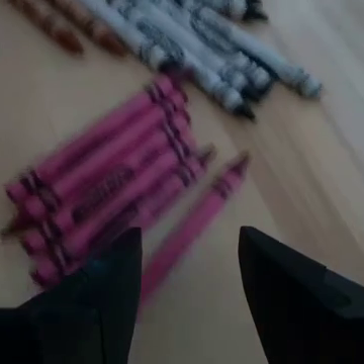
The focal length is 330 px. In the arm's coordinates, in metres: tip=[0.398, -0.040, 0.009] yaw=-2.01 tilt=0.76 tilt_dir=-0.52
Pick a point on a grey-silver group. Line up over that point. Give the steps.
Grey-silver group: at (188, 35)
Where the gripper would land: (187, 248)
Offset right in the image ≈ 0.002 m
Offset up in the image ≈ 0.097 m
Image right, in the arm's axes = (cos(yaw), sin(yaw)) = (cos(-2.01), sin(-2.01)) = (-0.425, -0.905)
Image up, in the arm's axes = (-sin(yaw), cos(yaw)) = (0.905, -0.425)
Move = offset right × image right + offset up × image up = 0.002 × (-0.425, -0.905) + 0.097 × (0.905, -0.425) = (0.087, -0.043) m
Goal = tip + move = (0.398, -0.040) + (0.087, -0.043) = (0.485, -0.083) m
Distance to move = √(0.087² + (-0.043)²) = 0.097 m
Already lined up (within 0.02 m)? 0.097 ≥ 0.02, so no
